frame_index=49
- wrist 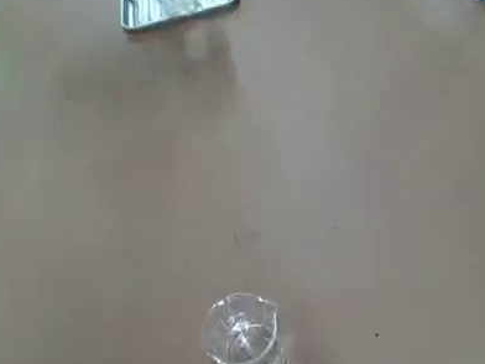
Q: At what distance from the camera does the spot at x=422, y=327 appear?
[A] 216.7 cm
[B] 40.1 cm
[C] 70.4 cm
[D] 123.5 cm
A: [B] 40.1 cm
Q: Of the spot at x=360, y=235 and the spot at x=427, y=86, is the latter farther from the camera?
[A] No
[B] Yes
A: [B] Yes
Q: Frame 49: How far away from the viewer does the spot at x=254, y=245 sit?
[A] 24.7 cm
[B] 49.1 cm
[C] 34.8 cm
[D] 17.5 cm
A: [B] 49.1 cm
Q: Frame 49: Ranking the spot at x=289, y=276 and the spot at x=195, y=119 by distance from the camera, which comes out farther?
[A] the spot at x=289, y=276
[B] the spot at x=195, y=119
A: [B] the spot at x=195, y=119
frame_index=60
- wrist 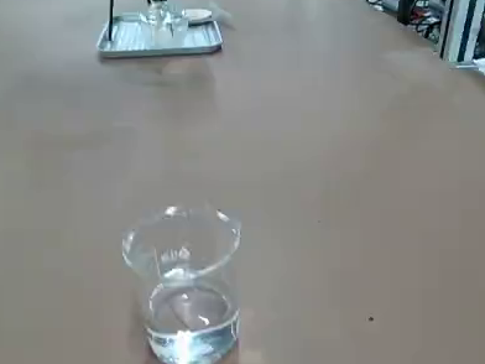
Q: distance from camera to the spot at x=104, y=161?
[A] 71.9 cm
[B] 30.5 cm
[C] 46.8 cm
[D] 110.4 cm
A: [C] 46.8 cm
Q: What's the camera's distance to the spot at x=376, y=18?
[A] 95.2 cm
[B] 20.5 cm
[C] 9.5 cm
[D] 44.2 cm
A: [A] 95.2 cm
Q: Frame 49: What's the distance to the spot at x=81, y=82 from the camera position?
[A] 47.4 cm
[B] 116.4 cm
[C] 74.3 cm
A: [C] 74.3 cm
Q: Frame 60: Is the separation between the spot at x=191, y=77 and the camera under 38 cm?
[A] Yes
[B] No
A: [B] No
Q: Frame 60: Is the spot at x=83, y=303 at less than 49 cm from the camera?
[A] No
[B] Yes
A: [B] Yes
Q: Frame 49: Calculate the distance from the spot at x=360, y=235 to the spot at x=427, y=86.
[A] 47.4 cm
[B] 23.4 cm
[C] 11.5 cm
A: [B] 23.4 cm
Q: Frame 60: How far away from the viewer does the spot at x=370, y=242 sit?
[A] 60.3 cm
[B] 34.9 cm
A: [B] 34.9 cm
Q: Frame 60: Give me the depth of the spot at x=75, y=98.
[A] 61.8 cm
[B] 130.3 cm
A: [A] 61.8 cm
